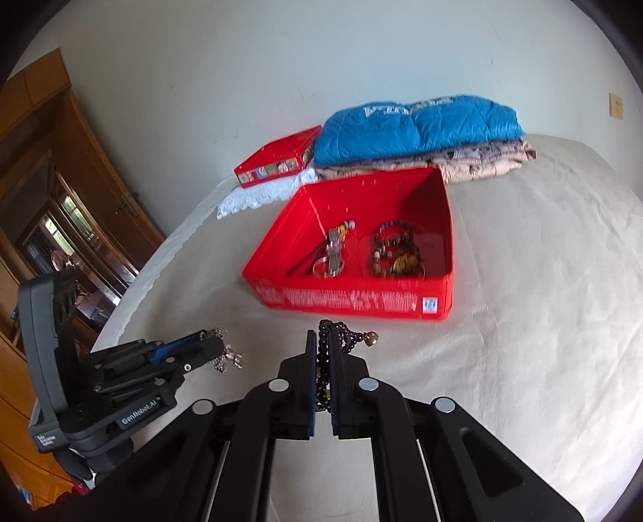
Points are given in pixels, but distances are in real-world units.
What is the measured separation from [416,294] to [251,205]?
0.521 metres

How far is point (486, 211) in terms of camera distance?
31.7 centimetres

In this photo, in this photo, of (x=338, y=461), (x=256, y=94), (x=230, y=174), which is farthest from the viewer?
(x=230, y=174)

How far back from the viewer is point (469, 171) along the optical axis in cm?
37.1

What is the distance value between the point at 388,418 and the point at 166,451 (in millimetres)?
66

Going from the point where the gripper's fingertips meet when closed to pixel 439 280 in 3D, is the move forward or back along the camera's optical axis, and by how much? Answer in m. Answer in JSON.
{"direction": "forward", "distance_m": 0.068}

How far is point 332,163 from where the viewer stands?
0.516m

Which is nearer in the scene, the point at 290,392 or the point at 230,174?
the point at 290,392

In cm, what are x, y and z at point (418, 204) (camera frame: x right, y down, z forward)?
(16.4, -11.5, 38.2)

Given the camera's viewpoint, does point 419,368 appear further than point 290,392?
Yes

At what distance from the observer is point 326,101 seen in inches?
25.29

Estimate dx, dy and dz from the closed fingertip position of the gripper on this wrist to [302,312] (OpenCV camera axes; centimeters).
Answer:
(-2.6, 1.5, 18.7)

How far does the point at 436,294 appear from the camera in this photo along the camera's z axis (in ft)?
0.692

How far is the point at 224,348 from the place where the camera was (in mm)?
185

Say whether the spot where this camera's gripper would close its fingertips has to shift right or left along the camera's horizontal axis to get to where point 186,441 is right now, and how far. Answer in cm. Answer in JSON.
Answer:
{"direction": "left", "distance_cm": 3.9}

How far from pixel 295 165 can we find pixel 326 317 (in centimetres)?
45.4

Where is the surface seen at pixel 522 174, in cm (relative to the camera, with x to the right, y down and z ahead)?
(40.2, -19.7, 34.0)

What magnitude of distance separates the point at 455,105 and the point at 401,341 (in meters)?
0.486

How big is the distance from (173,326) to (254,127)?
743 mm

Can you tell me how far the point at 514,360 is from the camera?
0.570 ft

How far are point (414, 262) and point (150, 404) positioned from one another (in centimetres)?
29.9

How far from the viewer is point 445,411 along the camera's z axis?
6.1 centimetres

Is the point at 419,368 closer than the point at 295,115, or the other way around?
the point at 419,368

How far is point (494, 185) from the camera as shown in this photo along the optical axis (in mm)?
350

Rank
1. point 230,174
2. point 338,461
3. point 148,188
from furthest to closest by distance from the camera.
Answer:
point 148,188
point 230,174
point 338,461

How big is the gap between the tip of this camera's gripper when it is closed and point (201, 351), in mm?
104

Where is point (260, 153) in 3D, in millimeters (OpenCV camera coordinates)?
(-213, -422, 774)
